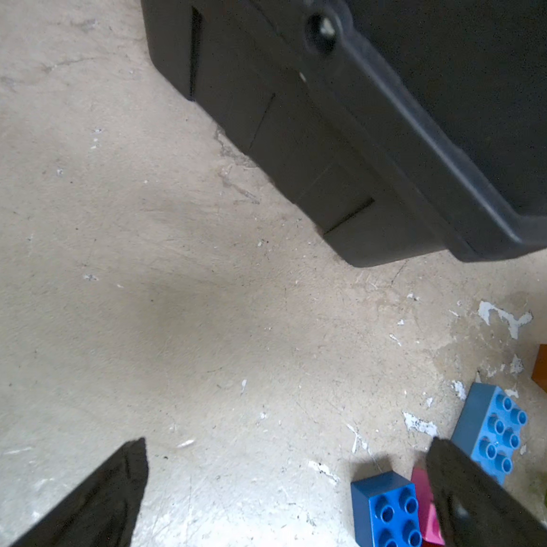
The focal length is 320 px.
You point straight at the black toolbox located at [435, 123] after moving 45 mm right and 84 mm up.
For the jaws to point directly at the blue brick located at [385, 500], the camera frame direction is down.
For the fingertips to be even with the black toolbox located at [435, 123], the arm must advance 47 mm.
